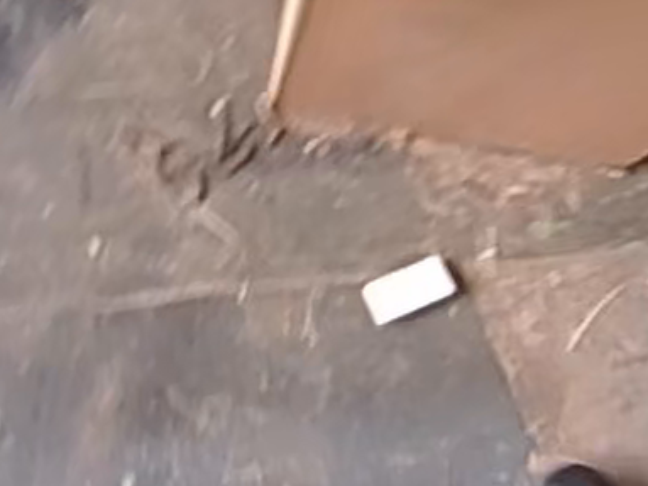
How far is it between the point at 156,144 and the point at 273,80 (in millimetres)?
141

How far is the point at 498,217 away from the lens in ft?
4.411

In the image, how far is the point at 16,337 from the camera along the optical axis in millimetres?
1266

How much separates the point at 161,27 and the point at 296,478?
496mm

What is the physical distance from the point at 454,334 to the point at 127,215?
360mm

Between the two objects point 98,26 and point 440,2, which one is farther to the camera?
point 98,26

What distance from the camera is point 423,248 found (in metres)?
1.333

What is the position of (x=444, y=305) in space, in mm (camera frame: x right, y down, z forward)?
(123, 65, 1326)

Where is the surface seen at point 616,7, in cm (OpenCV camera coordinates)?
(22.6, -18.4, 100.9)

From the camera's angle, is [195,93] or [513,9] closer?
[513,9]

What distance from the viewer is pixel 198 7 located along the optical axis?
1.348m

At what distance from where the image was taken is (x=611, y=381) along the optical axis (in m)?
1.344

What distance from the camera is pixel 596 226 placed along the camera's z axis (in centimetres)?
135.4

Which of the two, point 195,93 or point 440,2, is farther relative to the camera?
point 195,93

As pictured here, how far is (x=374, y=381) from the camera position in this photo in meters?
1.306

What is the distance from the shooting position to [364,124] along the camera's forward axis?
52.59 inches

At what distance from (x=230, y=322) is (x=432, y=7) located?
0.451m

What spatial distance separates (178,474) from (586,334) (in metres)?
0.447

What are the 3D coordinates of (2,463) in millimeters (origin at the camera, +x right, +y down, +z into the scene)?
(-328, 226, 1254)

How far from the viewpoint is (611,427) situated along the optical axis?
4.385 ft

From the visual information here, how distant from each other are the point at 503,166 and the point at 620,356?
22.9cm
